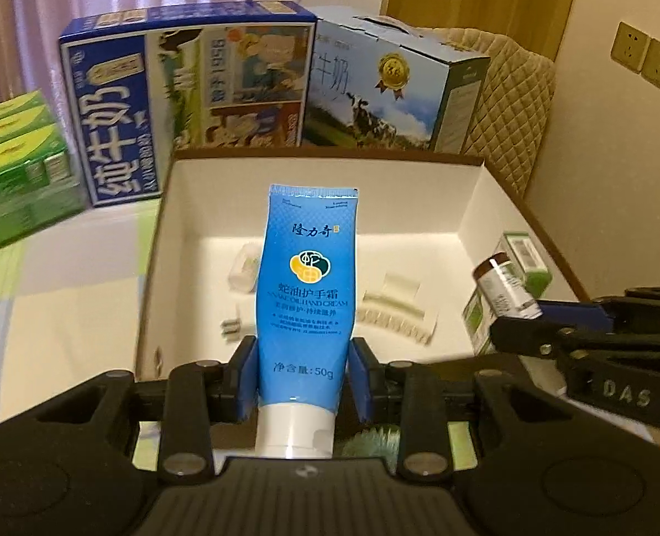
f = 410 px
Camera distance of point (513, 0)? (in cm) 62.7cm from the camera.
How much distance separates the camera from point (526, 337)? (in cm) It's about 18.8cm away.
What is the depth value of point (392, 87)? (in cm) Roughly 47.4cm.
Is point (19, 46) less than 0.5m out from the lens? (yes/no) No
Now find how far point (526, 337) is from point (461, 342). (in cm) That's roughly 21.7cm.
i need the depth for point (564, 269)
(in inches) Its depth is about 12.8in.
